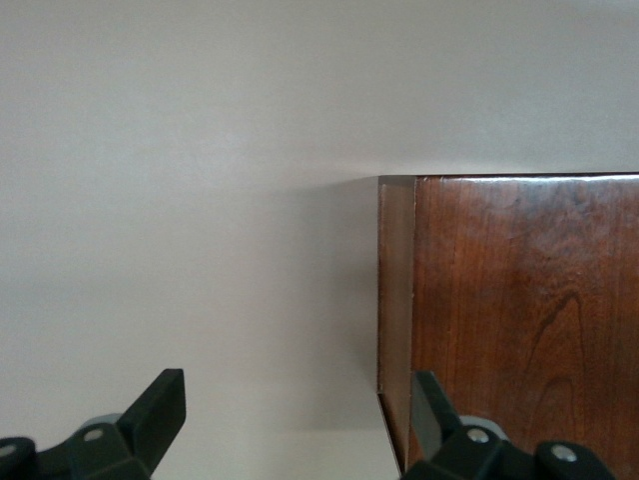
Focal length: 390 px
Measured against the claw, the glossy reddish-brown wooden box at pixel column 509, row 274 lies right.
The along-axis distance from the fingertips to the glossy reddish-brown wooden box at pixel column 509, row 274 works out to 0.211 meters.
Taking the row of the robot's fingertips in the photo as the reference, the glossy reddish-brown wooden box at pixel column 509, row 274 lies above it.
